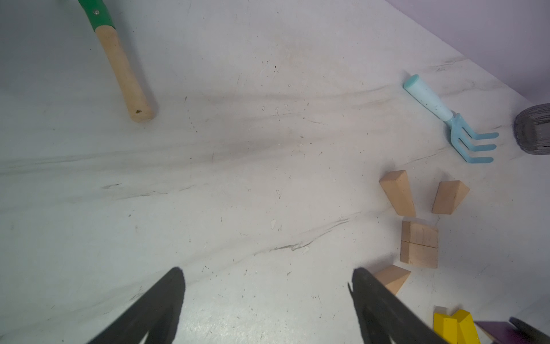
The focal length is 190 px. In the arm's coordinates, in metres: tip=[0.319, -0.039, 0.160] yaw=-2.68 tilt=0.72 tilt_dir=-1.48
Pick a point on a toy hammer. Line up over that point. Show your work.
Toy hammer: at (122, 68)
Going straight down, the gripper lands at: (234, 238)
Offset right in the image ≈ -0.122 m
Offset up in the image ≈ 0.164 m
Image right, in the arm's axes = (cos(yaw), sin(yaw)) = (cos(-2.68), sin(-2.68)) = (-0.895, -0.445)
Image up, in the arm's axes = (-sin(yaw), cos(yaw)) = (0.445, -0.895)
Move = offset right × image right + offset up × image up = -0.122 × (-0.895, -0.445) + 0.164 × (0.445, -0.895) = (0.182, -0.092) m
Goal = tip + move = (0.319, -0.039) + (0.182, -0.092) = (0.501, -0.131) m
Length of the move = √(0.182² + (-0.092)²) = 0.204 m
Lined up before moving (within 0.02 m)? 0.204 ≥ 0.02, so no
